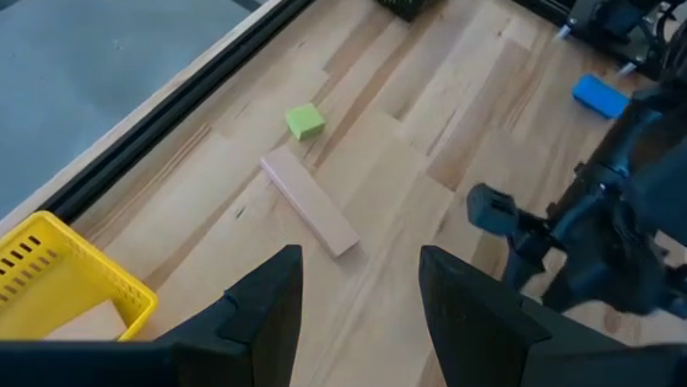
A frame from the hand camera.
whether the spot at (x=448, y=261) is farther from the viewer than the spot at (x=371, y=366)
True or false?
false
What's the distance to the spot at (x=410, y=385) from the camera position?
13.4 in
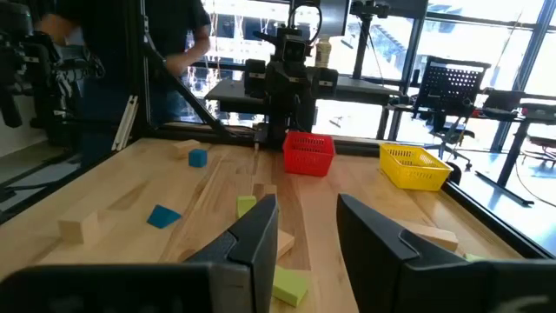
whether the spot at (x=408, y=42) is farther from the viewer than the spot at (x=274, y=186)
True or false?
true
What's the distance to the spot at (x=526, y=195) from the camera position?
114.6 in
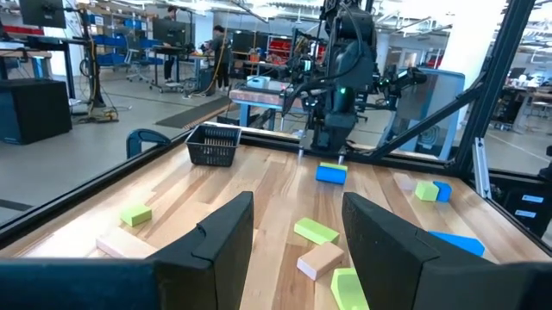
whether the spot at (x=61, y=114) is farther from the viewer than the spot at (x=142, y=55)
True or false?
false
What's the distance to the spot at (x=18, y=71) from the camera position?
130.9 in
